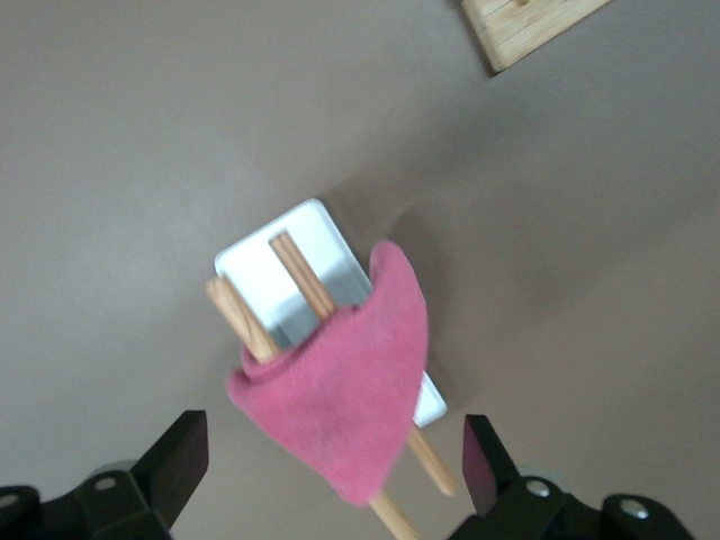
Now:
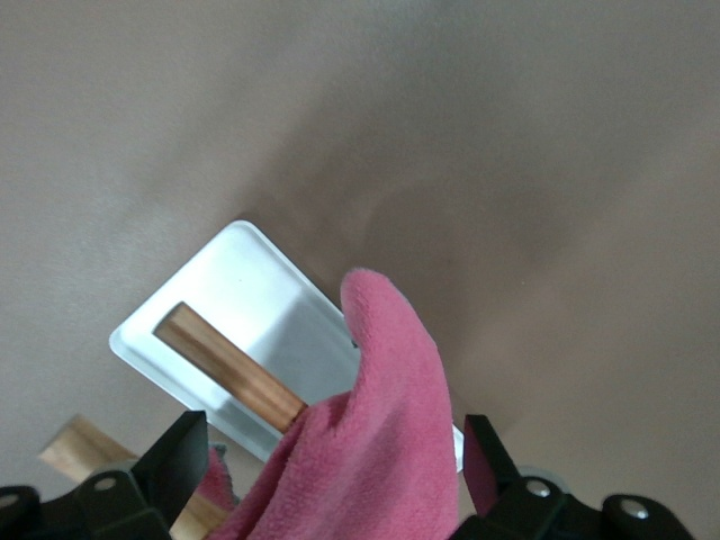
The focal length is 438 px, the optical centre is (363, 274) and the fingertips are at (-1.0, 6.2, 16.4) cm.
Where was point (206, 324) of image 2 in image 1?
[294, 246]
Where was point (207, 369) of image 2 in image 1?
[290, 269]
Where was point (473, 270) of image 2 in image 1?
[465, 267]
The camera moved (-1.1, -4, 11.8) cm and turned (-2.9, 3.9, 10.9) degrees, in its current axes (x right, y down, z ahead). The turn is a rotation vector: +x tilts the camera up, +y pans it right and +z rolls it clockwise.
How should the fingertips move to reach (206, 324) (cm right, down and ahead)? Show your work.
Match in image 1: (294, 246)
Lens distortion: small
Without the rotation = (294, 246) rotated by (2.9, -3.9, -10.9) degrees = (257, 240)
Disparity in y = 240 - 324 = -84 px
Pixels from centre = 240 - 274 = -34 px
Depth = (focal length * move down - pixels from centre * move ahead) / disparity = (438 * (-4) - (-34) * 11.8) / (-84) = (-1752 - (-401.2)) / (-84) = -1350.8 / (-84) = 16.1 cm
Right of the camera = (x - centre x) * depth / focal length = (206 - 363) * 16.1 / 438 = -5.8 cm
Down from the camera = (y - centre y) * depth / focal length = (324 - 274) * 16.1 / 438 = 1.8 cm
Offset = (right, down, depth) - fingertips = (-5.8, 1.8, 16.1) - (-1.0, 6.2, 16.4) = (-4.8, -4.4, -0.3) cm
Would the fingertips close on that exact spot? no
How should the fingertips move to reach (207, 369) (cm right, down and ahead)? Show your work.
Match in image 1: (290, 269)
Lens distortion: small
Without the rotation = (290, 269) rotated by (2.9, -3.9, -10.9) degrees = (257, 264)
Disparity in y = 264 - 369 = -105 px
Pixels from centre = 264 - 274 = -10 px
Depth = (focal length * move down - pixels from centre * move ahead) / disparity = (438 * (-4) - (-10) * 11.8) / (-105) = (-1752 - (-118)) / (-105) = -1634 / (-105) = 15.6 cm
Right of the camera = (x - centre x) * depth / focal length = (207 - 363) * 15.6 / 438 = -5.6 cm
Down from the camera = (y - centre y) * depth / focal length = (369 - 274) * 15.6 / 438 = 3.4 cm
Offset = (right, down, depth) - fingertips = (-5.6, 3.4, 15.6) - (-1.0, 6.2, 16.4) = (-4.6, -2.8, -0.8) cm
Would the fingertips close on that exact spot? no
